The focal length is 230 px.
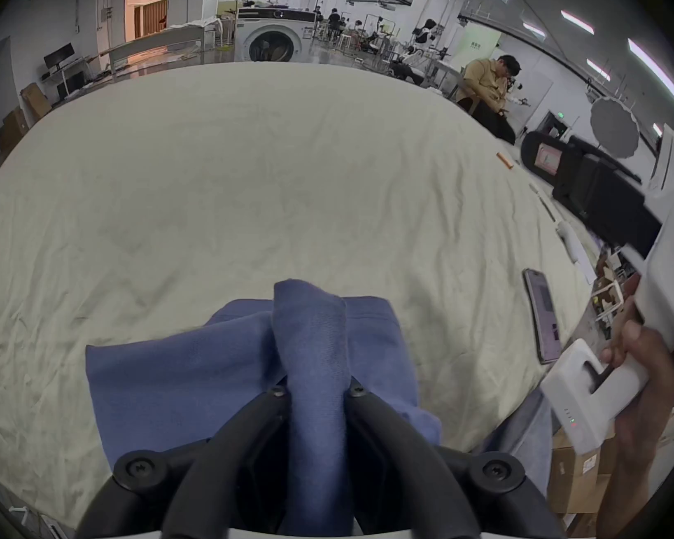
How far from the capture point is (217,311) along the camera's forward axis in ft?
0.563

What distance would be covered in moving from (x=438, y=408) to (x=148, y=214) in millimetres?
362

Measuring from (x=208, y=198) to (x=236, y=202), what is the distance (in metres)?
0.034

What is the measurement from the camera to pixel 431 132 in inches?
19.58

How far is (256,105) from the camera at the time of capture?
1.187 feet

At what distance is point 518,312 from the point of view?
283mm

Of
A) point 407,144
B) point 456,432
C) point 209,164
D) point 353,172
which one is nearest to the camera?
point 456,432

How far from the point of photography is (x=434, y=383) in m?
0.200

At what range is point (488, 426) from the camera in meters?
0.190

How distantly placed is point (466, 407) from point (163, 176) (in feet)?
1.454

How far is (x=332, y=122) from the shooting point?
1.240 feet

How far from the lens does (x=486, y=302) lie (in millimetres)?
266

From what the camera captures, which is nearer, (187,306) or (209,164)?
(187,306)

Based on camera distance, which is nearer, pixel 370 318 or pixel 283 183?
pixel 370 318

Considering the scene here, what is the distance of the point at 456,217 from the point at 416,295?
178 mm

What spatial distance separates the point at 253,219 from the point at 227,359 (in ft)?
0.521

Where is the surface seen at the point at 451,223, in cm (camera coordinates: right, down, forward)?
(17.2, -6.8, 31.9)

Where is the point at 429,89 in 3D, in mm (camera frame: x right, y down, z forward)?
(1713, -3226, 3175)

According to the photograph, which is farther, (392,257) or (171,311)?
(392,257)

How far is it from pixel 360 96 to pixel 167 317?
644mm

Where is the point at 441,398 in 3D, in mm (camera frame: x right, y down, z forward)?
(106, 127, 195)

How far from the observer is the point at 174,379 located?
9.7 cm

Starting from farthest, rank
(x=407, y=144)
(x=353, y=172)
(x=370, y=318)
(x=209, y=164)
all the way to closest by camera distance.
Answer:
(x=407, y=144) → (x=353, y=172) → (x=209, y=164) → (x=370, y=318)
